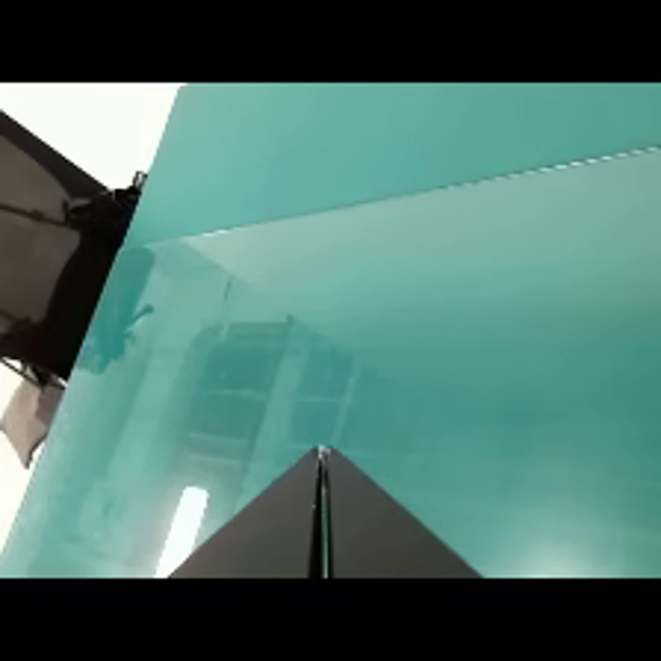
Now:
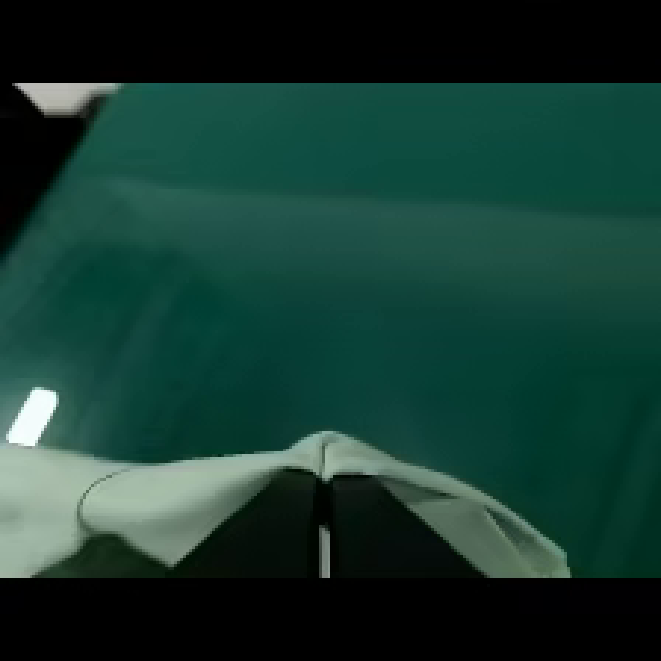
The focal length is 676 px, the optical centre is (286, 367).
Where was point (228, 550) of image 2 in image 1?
on the gripper
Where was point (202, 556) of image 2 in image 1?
on the gripper
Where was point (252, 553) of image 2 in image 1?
on the gripper
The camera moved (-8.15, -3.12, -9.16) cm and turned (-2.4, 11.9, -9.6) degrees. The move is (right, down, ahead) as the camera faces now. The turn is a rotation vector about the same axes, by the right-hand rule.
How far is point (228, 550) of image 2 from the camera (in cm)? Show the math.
In image 1: it moves with the camera, so can't triangulate
Depth ≈ 11.0 cm
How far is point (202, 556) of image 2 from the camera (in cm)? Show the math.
In image 1: it moves with the camera, so can't triangulate
Depth ≈ 10.8 cm
